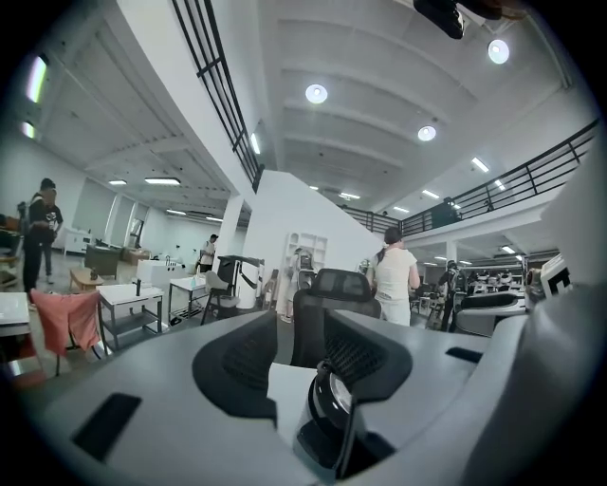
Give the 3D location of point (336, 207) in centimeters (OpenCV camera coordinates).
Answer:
(97.0, -87.8, 387.5)

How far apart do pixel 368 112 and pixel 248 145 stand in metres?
4.022

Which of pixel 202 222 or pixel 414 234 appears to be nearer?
pixel 414 234

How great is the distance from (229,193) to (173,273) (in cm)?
329.2

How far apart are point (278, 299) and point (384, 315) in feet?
7.643

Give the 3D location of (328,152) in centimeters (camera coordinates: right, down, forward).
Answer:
(115.0, -364.3, 545.6)

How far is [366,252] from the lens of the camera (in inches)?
144.89

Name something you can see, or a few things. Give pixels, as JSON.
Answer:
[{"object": "cooker", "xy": [327, 418]}]

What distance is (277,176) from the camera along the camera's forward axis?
4050mm

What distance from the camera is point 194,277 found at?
81.61 inches

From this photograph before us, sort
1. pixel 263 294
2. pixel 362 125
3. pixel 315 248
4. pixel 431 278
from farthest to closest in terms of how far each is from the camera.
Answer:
1. pixel 431 278
2. pixel 362 125
3. pixel 315 248
4. pixel 263 294

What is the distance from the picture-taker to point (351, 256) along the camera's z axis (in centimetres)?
362.4

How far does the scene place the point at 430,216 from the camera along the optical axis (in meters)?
4.092

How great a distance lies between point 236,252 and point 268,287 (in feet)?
9.208

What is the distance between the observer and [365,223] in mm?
5482

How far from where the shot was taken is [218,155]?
72.12 inches

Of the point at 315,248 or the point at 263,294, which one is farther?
the point at 315,248

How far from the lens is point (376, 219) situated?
5537 mm
